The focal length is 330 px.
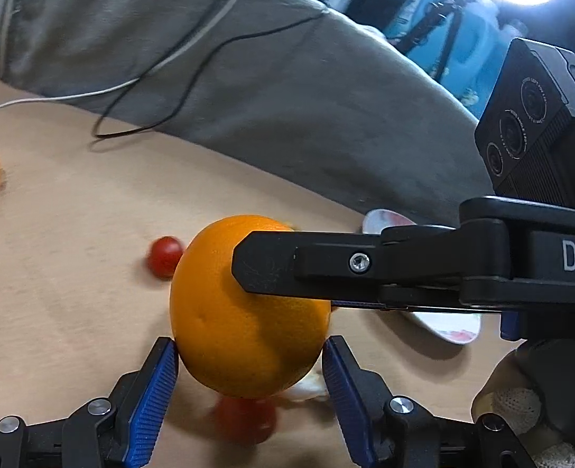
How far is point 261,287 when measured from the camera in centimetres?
9.3

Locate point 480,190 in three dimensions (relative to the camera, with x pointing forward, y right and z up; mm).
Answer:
(396, 271, 64)

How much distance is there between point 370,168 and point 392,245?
31.1 centimetres

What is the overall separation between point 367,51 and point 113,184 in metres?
0.260

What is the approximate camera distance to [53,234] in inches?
6.54

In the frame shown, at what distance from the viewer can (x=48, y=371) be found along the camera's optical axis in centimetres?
11.4

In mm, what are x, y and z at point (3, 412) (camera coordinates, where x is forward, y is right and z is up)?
(86, -124, -77)

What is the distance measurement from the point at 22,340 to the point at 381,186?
0.381 meters

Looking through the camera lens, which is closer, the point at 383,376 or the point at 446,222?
the point at 383,376

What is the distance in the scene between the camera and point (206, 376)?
103 mm

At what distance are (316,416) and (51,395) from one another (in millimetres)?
150

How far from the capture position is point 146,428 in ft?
0.236

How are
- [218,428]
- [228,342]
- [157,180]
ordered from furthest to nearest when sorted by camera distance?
[157,180] > [218,428] > [228,342]

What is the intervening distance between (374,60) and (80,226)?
0.965 feet

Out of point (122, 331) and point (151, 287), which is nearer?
point (122, 331)

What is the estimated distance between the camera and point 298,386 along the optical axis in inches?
6.37

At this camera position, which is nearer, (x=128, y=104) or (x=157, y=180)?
(x=157, y=180)

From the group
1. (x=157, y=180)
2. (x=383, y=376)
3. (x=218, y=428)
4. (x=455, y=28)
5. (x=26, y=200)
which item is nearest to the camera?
(x=218, y=428)

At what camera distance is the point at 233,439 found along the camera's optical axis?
0.427 ft

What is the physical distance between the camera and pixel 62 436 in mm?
52

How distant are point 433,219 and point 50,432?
46.2 cm

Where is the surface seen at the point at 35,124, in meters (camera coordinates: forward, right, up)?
(0.222, -0.227, 0.108)

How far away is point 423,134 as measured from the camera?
0.339 metres
